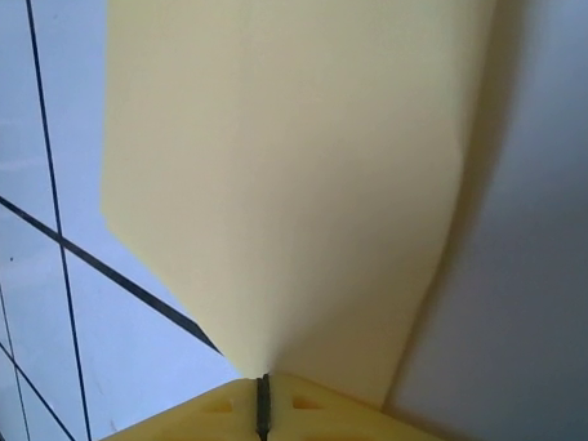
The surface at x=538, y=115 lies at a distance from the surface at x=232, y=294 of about 7 cm.
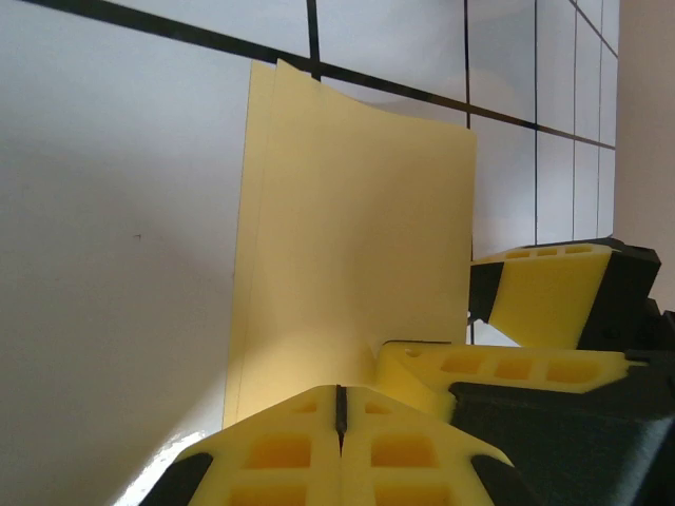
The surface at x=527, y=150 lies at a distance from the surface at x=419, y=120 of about 13 cm.
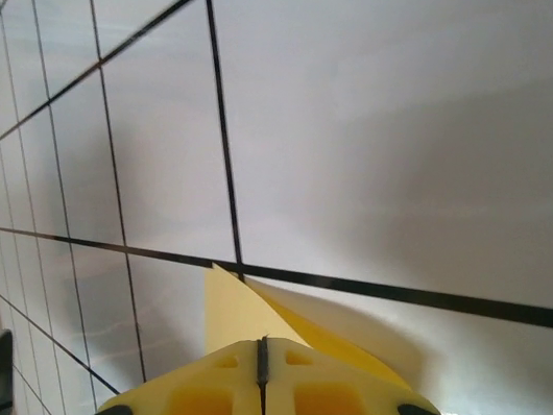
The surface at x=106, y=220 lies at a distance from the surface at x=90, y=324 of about 10 cm.
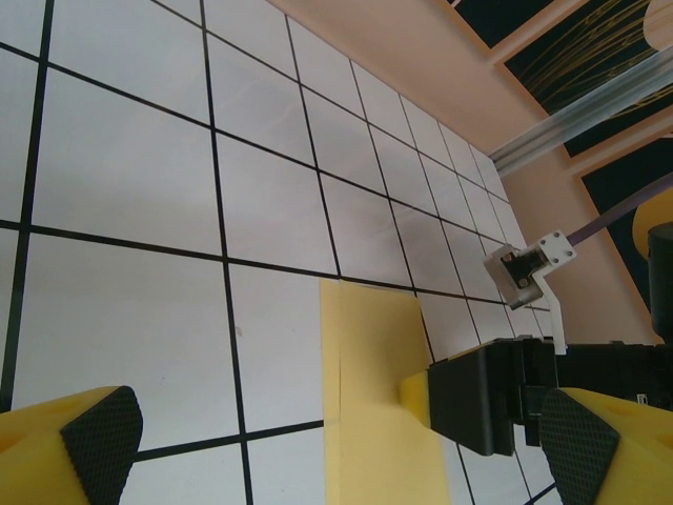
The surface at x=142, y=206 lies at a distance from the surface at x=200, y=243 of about 4 cm.
